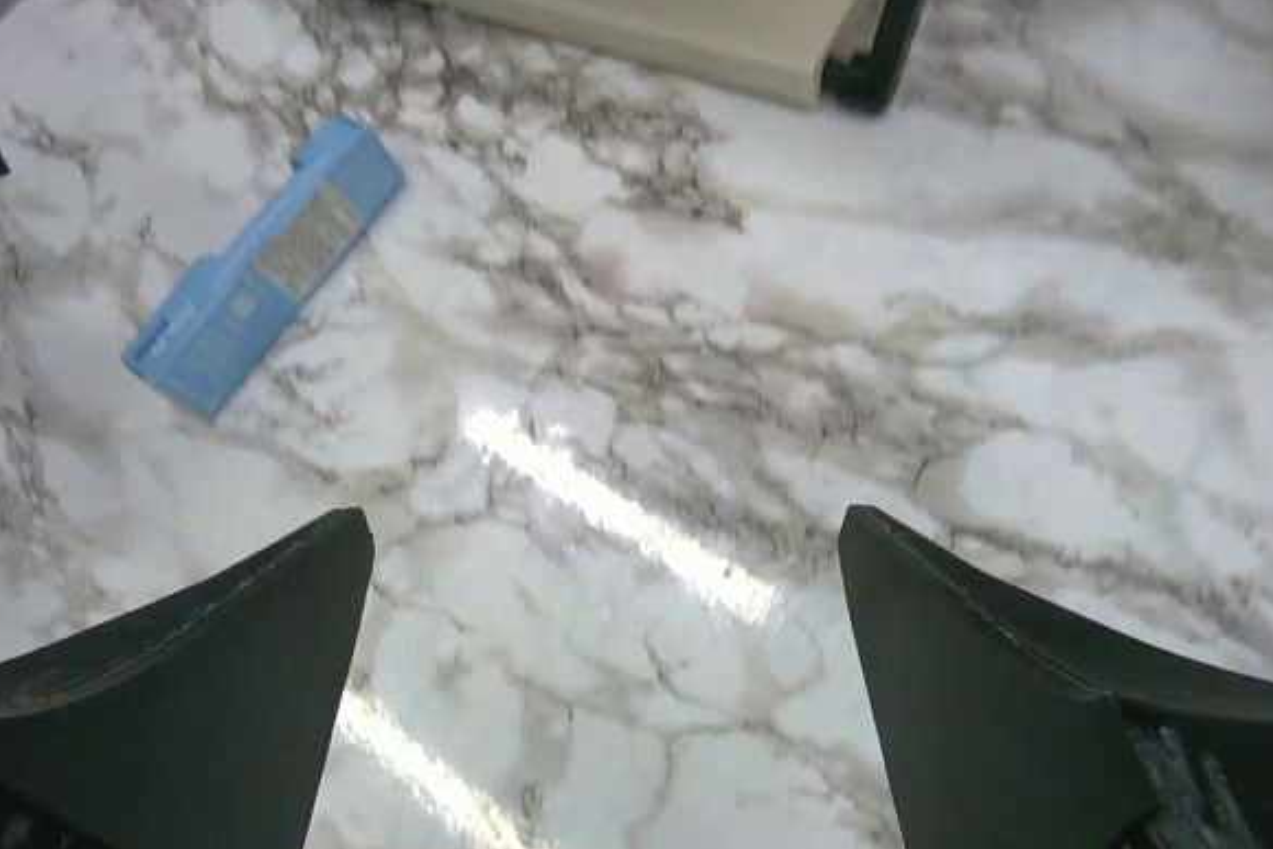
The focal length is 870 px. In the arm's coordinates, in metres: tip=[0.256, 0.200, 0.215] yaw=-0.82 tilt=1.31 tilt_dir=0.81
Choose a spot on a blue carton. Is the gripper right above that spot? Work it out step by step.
Blue carton: pixel (238, 299)
Where the gripper would land: (728, 682)
Error right in the picture ≈ -0.221 m
Error up in the picture ≈ 0.177 m
Picture right, in the arm's axes = (cos(yaw), sin(yaw)) = (cos(-0.82), sin(-0.82)) = (0.682, -0.731)
Picture up, in the arm's axes = (-sin(yaw), cos(yaw)) = (0.731, 0.682)
Move = error right * picture right + error up * picture up = -0.221 * (0.682, -0.731) + 0.177 * (0.731, 0.682) = (-0.021, 0.282) m
Goal = tip + move = (0.256, 0.200) + (-0.021, 0.282) = (0.235, 0.482) m
Length of the move = sqrt((-0.021)^2 + 0.282^2) = 0.283 m
Lined up (within 0.02 m)? 0.283 >= 0.02, so no
